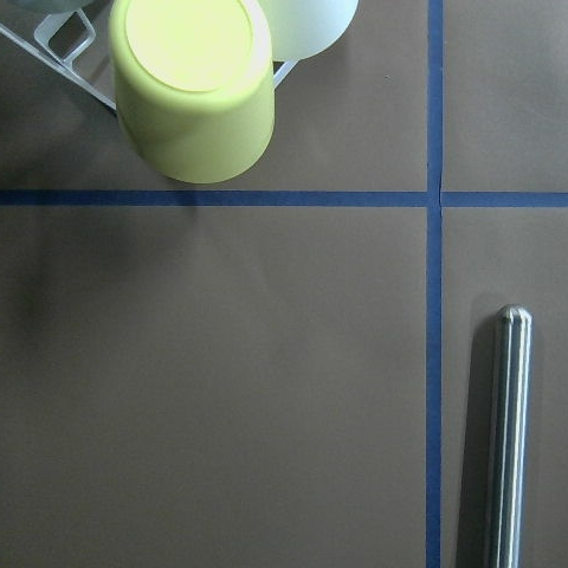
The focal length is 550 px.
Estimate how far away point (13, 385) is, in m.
0.35
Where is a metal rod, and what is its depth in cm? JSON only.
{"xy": [515, 320], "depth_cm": 34.3}
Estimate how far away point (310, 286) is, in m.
0.35
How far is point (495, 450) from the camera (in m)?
0.35
